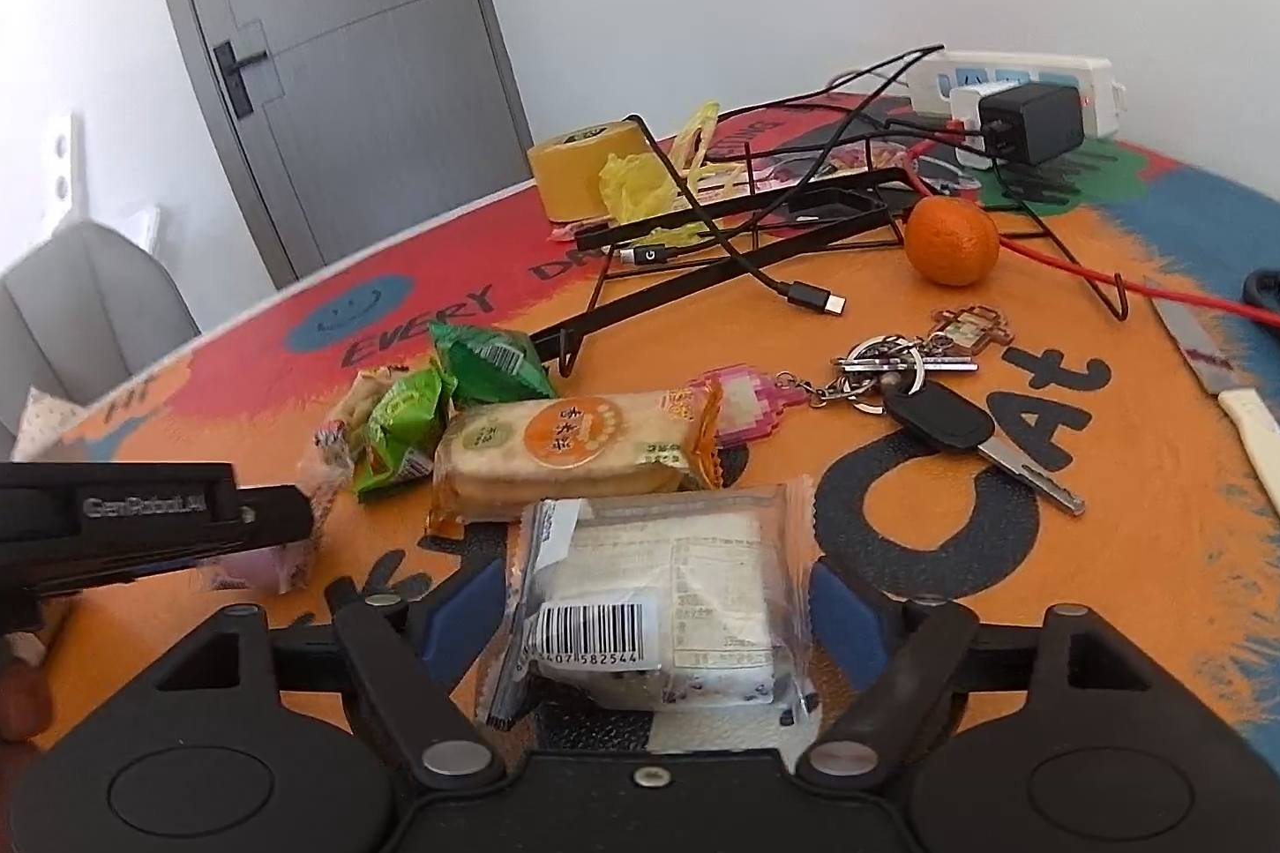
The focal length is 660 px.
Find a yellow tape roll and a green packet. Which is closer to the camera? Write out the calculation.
Yellow tape roll: at (567, 164), depth ≈ 40.2 cm
Green packet: at (493, 367), depth ≈ 22.6 cm
Compare the depths: 22.6 < 40.2
Answer: green packet
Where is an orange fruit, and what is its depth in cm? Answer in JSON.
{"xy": [949, 235], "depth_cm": 25.2}
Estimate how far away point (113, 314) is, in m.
0.737
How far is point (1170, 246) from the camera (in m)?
0.263
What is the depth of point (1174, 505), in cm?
15.1
